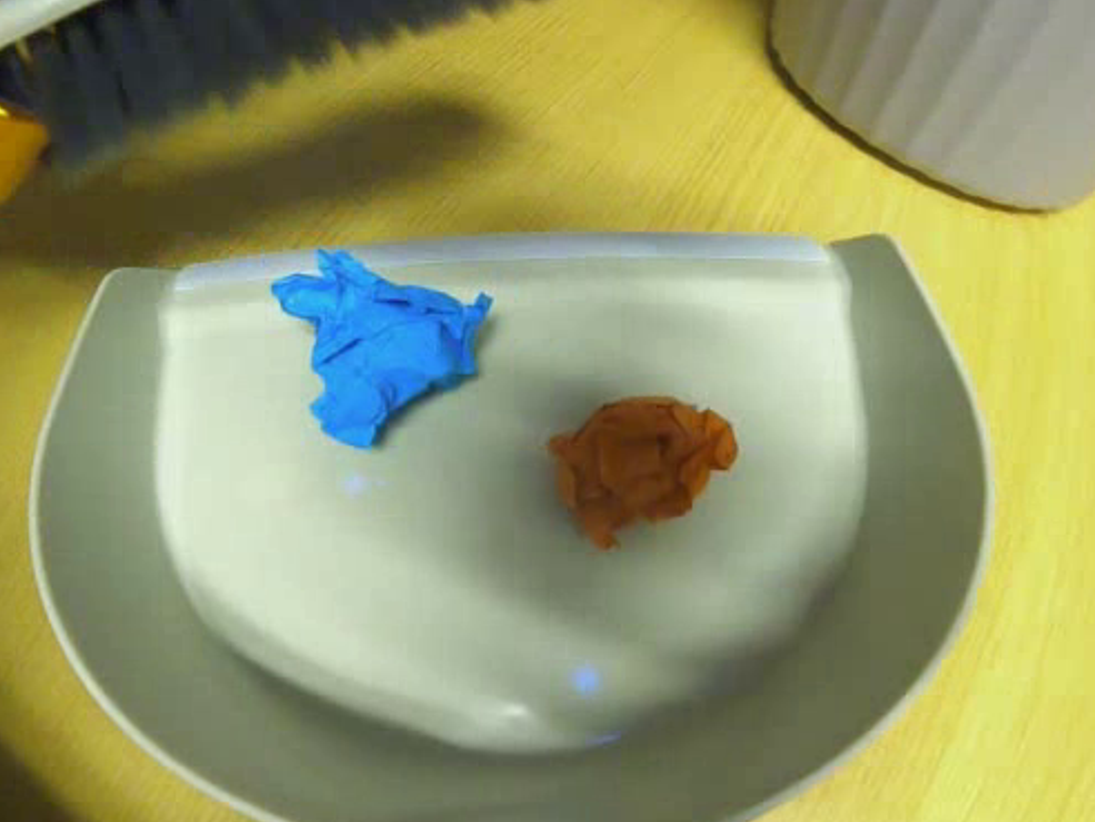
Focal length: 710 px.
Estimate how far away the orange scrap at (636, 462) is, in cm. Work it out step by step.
True size ~ 4.4 cm
Opposite edges: (564, 496), (726, 421)
Size in pixels = sqrt((726 - 564)**2 + (496 - 421)**2) = 179 px
Distance = focal length * true size / size in pixels = 710 * 4.4 / 179 = 17.5 cm
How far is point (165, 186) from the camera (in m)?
0.253
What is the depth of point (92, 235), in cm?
24.6
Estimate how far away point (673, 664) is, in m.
0.154
